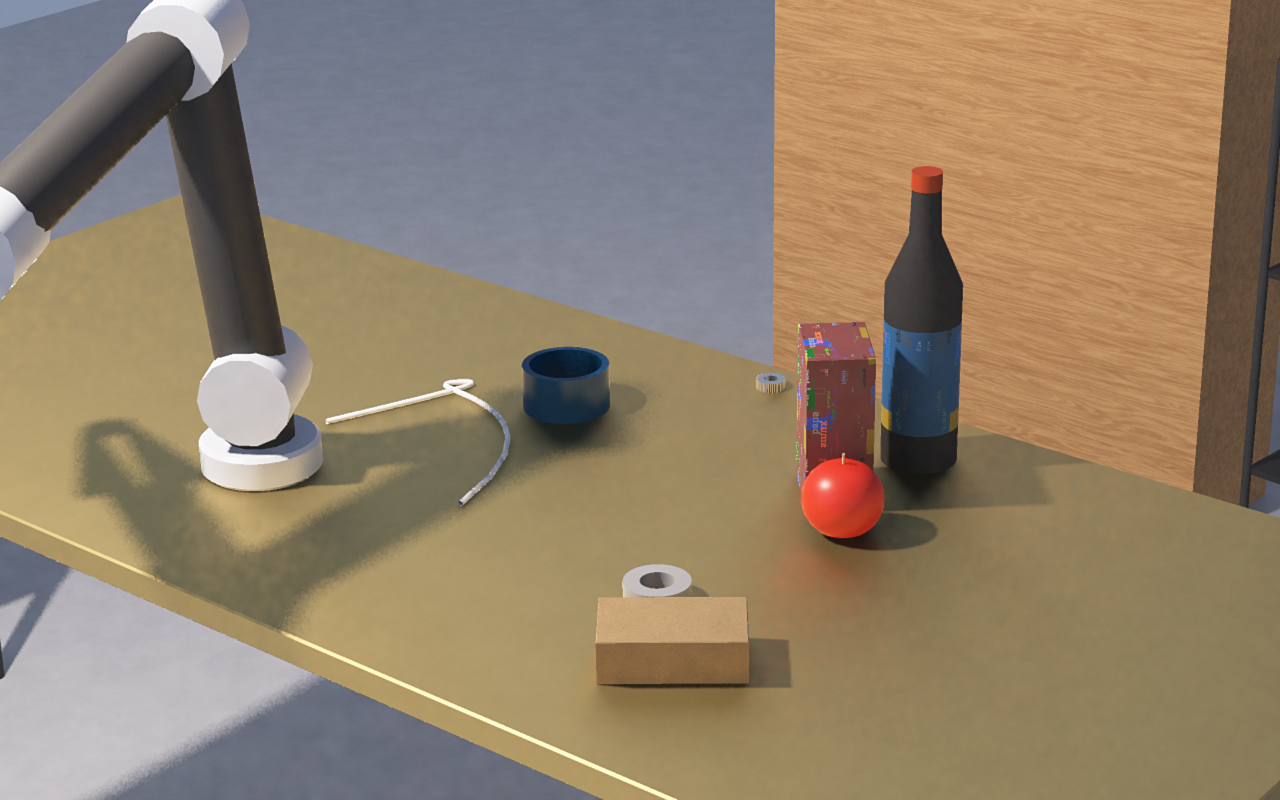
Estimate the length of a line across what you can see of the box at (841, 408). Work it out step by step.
Real size: about 7.2 cm
Opposite edges: (797, 408), (874, 409)
Size in the image = sqrt((874 - 797)^2 + (409 - 408)^2) = 77 px
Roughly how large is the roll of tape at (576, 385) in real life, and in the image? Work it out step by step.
Real size: about 9.0 cm
Opposite edges: (522, 385), (609, 385)
Size in the image = 609 - 522 = 87 px
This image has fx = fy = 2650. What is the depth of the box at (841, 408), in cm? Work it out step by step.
Distance from the camera = focal length * real size / size in the image = 2650 * 7.2 / 77 = 247.8 cm
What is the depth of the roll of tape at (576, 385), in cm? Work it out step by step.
Distance from the camera = focal length * real size / size in the image = 2650 * 9.0 / 87 = 274.1 cm
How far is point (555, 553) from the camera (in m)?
2.468
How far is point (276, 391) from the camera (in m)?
2.558
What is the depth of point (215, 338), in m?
2.568
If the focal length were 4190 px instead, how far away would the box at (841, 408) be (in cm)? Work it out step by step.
Distance from the camera = focal length * real size / size in the image = 4190 * 7.2 / 77 = 391.8 cm
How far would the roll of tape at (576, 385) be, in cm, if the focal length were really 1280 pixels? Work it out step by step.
Distance from the camera = focal length * real size / size in the image = 1280 * 9.0 / 87 = 132.4 cm
